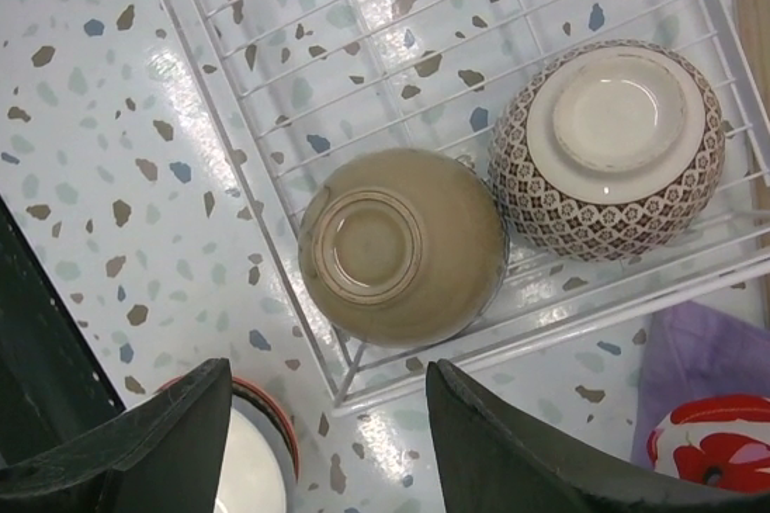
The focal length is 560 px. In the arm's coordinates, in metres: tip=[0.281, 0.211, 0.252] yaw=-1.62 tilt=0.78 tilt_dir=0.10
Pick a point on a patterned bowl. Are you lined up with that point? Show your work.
Patterned bowl: pixel (606, 152)
Spot straight below the gripper: (366, 313)
Gap right in the image ≈ 0.108 m
Gap up in the image ≈ 0.073 m
Image right, in the arm's axes = (cos(yaw), sin(yaw)) = (cos(-1.62), sin(-1.62)) = (-0.049, -0.999)
Image up, in the arm's axes = (-sin(yaw), cos(yaw)) = (0.999, -0.049)
Move = gap right × image right + gap up × image up = 0.108 × (-0.049, -0.999) + 0.073 × (0.999, -0.049) = (0.068, -0.111) m
Goal = tip + move = (0.281, 0.211) + (0.068, -0.111) = (0.349, 0.100) m
Length of the move = √(0.068² + (-0.111)²) = 0.130 m
Lined up (within 0.02 m)? 0.130 ≥ 0.02, so no
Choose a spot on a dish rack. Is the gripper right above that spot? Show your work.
Dish rack: pixel (325, 61)
Spot straight below the gripper: (366, 313)
Gap right in the image ≈ -0.039 m
Gap up in the image ≈ 0.156 m
Image right, in the arm's axes = (cos(yaw), sin(yaw)) = (cos(-1.62), sin(-1.62)) = (-0.049, -0.999)
Image up, in the arm's axes = (-sin(yaw), cos(yaw)) = (0.999, -0.049)
Move = gap right × image right + gap up × image up = -0.039 × (-0.049, -0.999) + 0.156 × (0.999, -0.049) = (0.158, 0.031) m
Goal = tip + move = (0.281, 0.211) + (0.158, 0.031) = (0.439, 0.242) m
Length of the move = √(0.158² + 0.031²) = 0.161 m
Lined up (within 0.02 m)? 0.161 ≥ 0.02, so no
